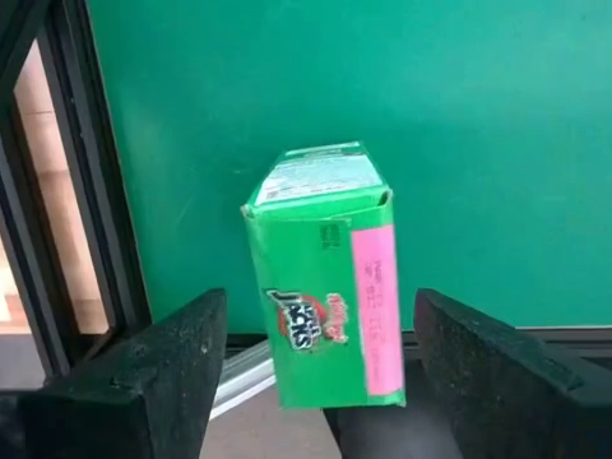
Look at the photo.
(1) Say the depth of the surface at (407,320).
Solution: about 277mm
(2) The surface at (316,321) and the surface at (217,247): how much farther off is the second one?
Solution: about 132mm
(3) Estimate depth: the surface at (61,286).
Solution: about 274mm
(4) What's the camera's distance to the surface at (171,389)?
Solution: about 67mm
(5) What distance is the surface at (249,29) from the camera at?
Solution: about 218mm
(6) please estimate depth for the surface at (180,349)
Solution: about 71mm
